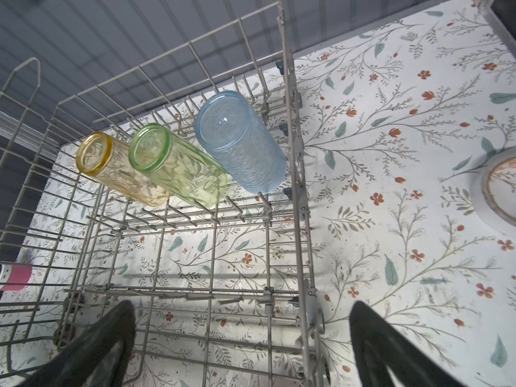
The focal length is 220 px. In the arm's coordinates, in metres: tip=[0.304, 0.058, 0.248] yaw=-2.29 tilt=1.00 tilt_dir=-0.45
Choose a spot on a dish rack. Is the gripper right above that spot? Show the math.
Dish rack: at (289, 337)
Where the gripper would land: (308, 309)
Offset right in the image ≈ -0.030 m
Offset up in the image ≈ -0.030 m
Image right, in the arm's axes = (cos(yaw), sin(yaw)) = (cos(-2.29), sin(-2.29)) = (-0.659, -0.752)
Image up, in the arm's axes = (-sin(yaw), cos(yaw)) = (0.752, -0.659)
Move = offset right × image right + offset up × image up = -0.030 × (-0.659, -0.752) + (-0.030) × (0.752, -0.659) = (-0.003, 0.042) m
New position = tip + move = (0.304, 0.058) + (-0.003, 0.042) = (0.301, 0.100) m
Distance to move = √((-0.003)² + 0.042²) = 0.042 m
Lined up (within 0.02 m)? 0.042 ≥ 0.02, so no
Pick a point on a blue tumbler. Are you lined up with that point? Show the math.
Blue tumbler: at (233, 134)
Where the gripper would land: (308, 309)
Offset right in the image ≈ -0.032 m
Offset up in the image ≈ 0.149 m
Image right, in the arm's axes = (cos(yaw), sin(yaw)) = (cos(-2.29), sin(-2.29)) = (-0.659, -0.752)
Image up, in the arm's axes = (-sin(yaw), cos(yaw)) = (0.752, -0.659)
Move = offset right × image right + offset up × image up = -0.032 × (-0.659, -0.752) + 0.149 × (0.752, -0.659) = (0.133, -0.074) m
New position = tip + move = (0.304, 0.058) + (0.133, -0.074) = (0.437, -0.016) m
Distance to move = √(0.133² + (-0.074)²) = 0.152 m
Lined up (within 0.02 m)? 0.152 ≥ 0.02, so no
